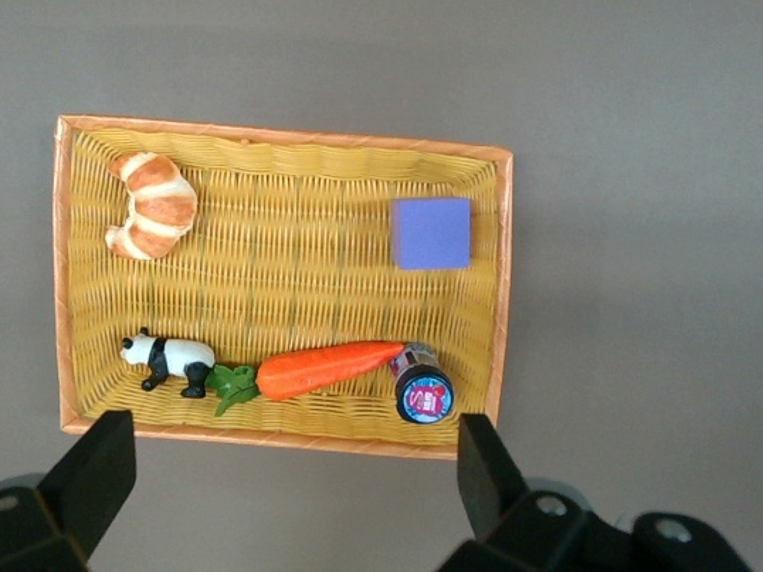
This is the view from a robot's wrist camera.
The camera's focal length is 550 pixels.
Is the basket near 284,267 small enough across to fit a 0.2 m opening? no
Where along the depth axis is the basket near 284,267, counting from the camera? 0.540 m
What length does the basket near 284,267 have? 0.397 m
